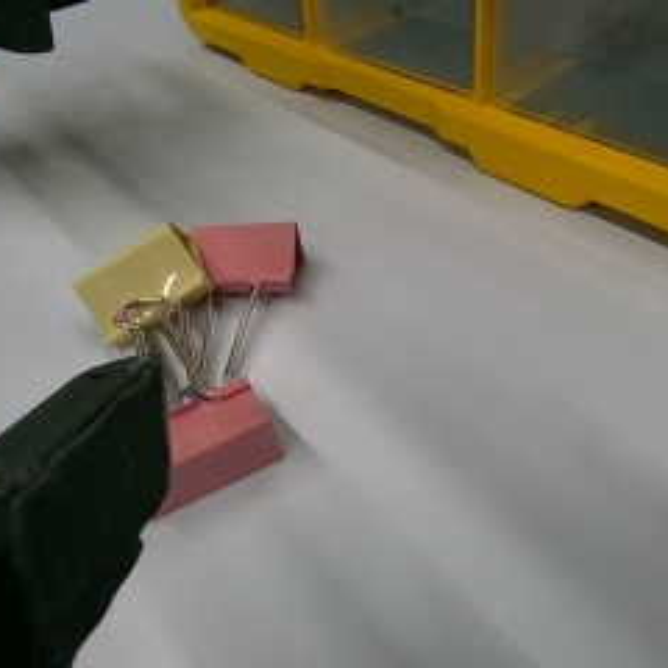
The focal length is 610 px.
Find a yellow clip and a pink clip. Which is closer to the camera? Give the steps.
Yellow clip: pixel (157, 271), depth ≈ 21.2 cm
Pink clip: pixel (224, 438), depth ≈ 16.5 cm
Compare the depths: 16.5 < 21.2
Closer: pink clip
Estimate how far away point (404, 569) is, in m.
0.152
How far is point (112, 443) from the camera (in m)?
0.073
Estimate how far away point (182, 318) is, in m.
0.211
